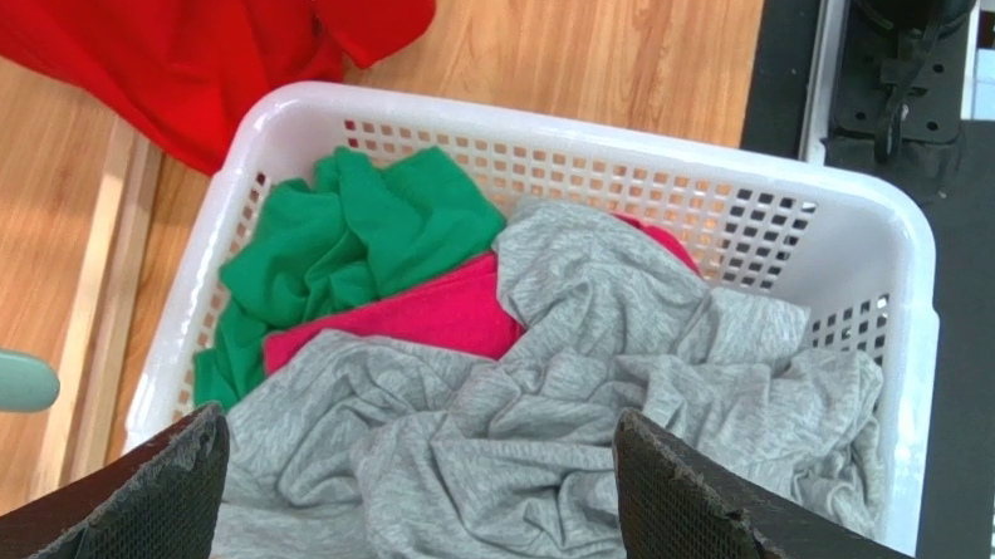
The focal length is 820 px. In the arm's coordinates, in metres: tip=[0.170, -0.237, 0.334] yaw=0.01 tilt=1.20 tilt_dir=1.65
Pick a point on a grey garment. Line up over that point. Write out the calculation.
Grey garment: pixel (420, 465)
Spot straight below the gripper: (507, 526)
Offset right in the picture: about -0.038 m
Offset up in the picture: about 0.026 m
Picture right, in the arm's axes = (cos(yaw), sin(yaw)) = (cos(0.01), sin(0.01)) = (1.000, 0.010)
Picture up, in the arm's axes = (-sin(yaw), cos(yaw)) = (-0.010, 1.000)
Move = offset right * picture right + offset up * picture up = -0.038 * (1.000, 0.010) + 0.026 * (-0.010, 1.000) = (-0.038, 0.026) m
Target = tip + move = (0.170, -0.237) + (-0.038, 0.026) = (0.132, -0.211) m
Length of the move = sqrt((-0.038)^2 + 0.026^2) = 0.046 m
Lined up before the move (within 0.02 m)? 0.046 >= 0.02, so no
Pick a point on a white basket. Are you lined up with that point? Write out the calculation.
White basket: pixel (799, 233)
Spot straight below the gripper: (507, 526)
Offset right in the picture: about 0.148 m
Offset up in the picture: about 0.150 m
Picture right, in the arm's axes = (cos(yaw), sin(yaw)) = (cos(0.01), sin(0.01)) = (1.000, 0.010)
Picture up, in the arm's axes = (-sin(yaw), cos(yaw)) = (-0.010, 1.000)
Move = offset right * picture right + offset up * picture up = 0.148 * (1.000, 0.010) + 0.150 * (-0.010, 1.000) = (0.146, 0.151) m
Target = tip + move = (0.170, -0.237) + (0.146, 0.151) = (0.316, -0.086) m
Length of the move = sqrt(0.146^2 + 0.151^2) = 0.210 m
Lined up (within 0.02 m)? 0.210 >= 0.02, so no
